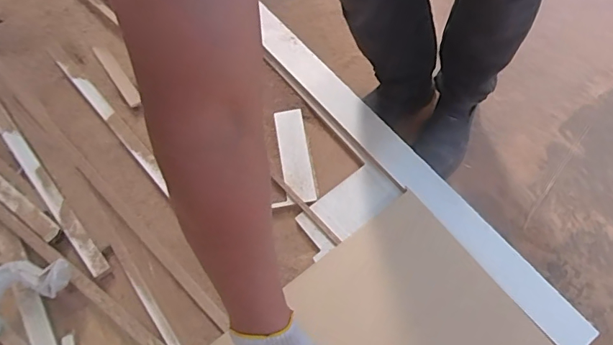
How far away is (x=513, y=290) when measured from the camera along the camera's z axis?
26.61 inches

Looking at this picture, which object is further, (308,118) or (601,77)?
(601,77)

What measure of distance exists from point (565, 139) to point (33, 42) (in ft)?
3.622

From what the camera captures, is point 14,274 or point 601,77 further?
point 601,77

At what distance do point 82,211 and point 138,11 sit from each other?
2.055 ft

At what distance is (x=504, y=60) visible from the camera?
0.757m

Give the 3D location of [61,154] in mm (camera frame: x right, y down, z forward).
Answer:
(-438, -29, 843)

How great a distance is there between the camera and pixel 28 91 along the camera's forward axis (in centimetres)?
89.0

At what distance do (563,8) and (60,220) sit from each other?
1.176 metres

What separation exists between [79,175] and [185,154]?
23.66 inches

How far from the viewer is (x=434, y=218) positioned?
0.722 m

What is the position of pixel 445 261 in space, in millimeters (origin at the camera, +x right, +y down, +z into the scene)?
(226, 145, 702)

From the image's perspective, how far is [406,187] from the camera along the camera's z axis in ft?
2.454

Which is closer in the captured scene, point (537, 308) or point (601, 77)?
point (537, 308)

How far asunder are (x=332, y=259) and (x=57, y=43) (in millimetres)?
692

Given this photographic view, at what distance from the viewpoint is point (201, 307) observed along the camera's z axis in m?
0.723

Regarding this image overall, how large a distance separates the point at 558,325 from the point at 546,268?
0.722ft

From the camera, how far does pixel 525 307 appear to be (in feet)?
2.169

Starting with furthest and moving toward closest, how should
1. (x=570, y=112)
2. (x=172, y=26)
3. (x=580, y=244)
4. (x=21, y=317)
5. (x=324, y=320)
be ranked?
(x=570, y=112), (x=580, y=244), (x=21, y=317), (x=324, y=320), (x=172, y=26)

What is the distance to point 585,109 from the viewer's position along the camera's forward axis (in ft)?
3.122

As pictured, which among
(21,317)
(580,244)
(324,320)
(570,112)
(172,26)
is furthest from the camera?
(570,112)

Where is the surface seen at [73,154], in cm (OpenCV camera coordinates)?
(-41.8, -2.9, 84.4)

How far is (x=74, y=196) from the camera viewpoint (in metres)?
0.813
